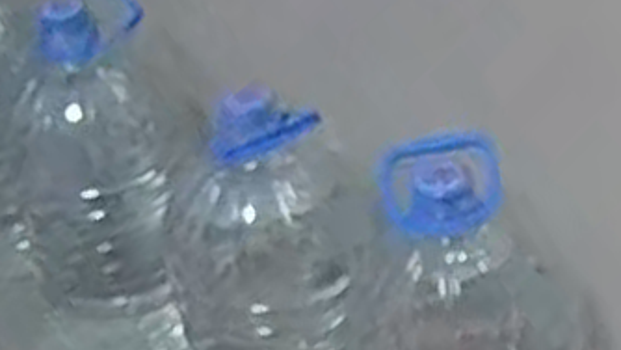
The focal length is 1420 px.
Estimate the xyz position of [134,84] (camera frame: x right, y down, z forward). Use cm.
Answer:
(-21.5, -11.0, 174.6)

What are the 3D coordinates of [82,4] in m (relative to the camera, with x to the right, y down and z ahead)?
(-0.268, -0.200, 1.686)

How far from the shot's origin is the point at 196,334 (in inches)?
67.26

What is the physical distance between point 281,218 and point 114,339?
47.7 cm

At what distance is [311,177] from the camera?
1476 millimetres

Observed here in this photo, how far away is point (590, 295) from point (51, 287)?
2.661 feet

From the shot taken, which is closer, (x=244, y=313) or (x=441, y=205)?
(x=441, y=205)

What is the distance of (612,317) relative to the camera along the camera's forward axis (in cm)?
141.0

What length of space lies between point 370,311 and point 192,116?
0.450 m

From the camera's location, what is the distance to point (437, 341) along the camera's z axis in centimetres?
144.9

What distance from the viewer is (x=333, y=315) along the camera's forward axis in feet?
4.962

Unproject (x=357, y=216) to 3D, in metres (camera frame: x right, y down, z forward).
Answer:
(0.050, 0.044, 1.489)

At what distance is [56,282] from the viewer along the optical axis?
189.3 centimetres

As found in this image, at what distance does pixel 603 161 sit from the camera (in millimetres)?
1463

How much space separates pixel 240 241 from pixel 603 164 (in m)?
0.391

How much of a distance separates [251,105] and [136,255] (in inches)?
14.46

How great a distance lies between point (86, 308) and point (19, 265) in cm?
14.5

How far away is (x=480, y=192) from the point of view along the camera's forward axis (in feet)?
4.278

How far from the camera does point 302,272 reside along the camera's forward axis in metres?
1.511
